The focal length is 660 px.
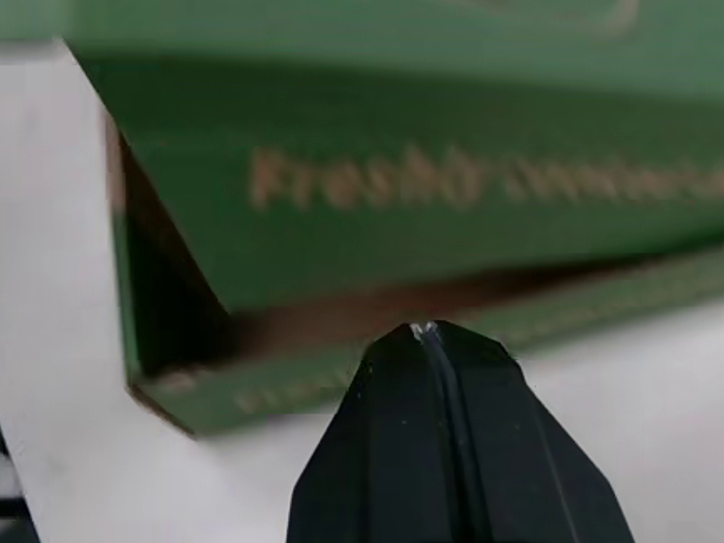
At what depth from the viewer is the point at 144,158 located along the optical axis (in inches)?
3.24

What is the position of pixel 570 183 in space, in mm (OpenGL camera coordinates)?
(37, 16, -116)

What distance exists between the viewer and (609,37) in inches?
4.17

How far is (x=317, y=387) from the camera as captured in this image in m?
0.15

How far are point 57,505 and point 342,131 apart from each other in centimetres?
14.7

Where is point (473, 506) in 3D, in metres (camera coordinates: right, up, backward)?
(0.010, -0.022, -0.060)

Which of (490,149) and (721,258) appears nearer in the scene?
(490,149)

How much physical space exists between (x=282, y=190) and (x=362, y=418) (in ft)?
0.13

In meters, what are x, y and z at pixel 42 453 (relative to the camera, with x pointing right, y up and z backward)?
(-0.089, -0.051, -0.184)

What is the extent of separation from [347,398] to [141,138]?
0.129 ft

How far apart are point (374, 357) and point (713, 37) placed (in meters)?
0.09

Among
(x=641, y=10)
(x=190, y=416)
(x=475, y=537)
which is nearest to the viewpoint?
(x=475, y=537)

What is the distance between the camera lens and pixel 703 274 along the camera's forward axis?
0.537 feet

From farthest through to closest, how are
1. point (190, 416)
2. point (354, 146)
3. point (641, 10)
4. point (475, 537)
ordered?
point (190, 416) → point (641, 10) → point (354, 146) → point (475, 537)

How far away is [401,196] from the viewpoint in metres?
0.10

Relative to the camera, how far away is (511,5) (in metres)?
0.10

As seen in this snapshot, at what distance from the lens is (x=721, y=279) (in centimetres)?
16.9

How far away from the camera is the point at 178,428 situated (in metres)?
0.17

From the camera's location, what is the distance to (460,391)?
0.236 ft

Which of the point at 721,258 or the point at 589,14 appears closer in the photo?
the point at 589,14

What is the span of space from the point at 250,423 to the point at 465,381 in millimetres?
110

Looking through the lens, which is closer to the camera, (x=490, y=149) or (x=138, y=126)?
(x=138, y=126)

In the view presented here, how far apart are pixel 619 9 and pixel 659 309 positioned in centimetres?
9.1
